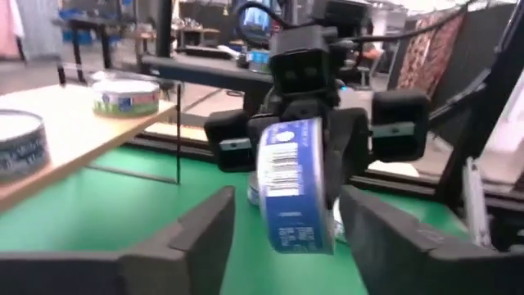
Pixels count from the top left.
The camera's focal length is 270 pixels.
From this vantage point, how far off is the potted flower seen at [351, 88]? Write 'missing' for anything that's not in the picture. missing
Where in the image do you see a can, and how far from the camera (in cm)? Write 'missing' for anything that's not in the picture. [295, 184], 13.6 cm
